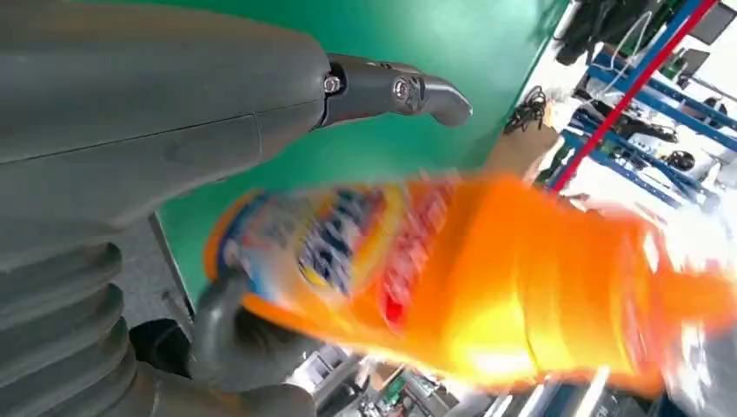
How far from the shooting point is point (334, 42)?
1.095 feet

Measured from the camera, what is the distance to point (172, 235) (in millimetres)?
319

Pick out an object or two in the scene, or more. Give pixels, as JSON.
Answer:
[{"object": "bottle", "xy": [486, 278]}]

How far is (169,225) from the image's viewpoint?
0.31 m

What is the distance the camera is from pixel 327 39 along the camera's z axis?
326 mm

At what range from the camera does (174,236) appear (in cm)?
32.2

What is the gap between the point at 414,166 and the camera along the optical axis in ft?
2.12
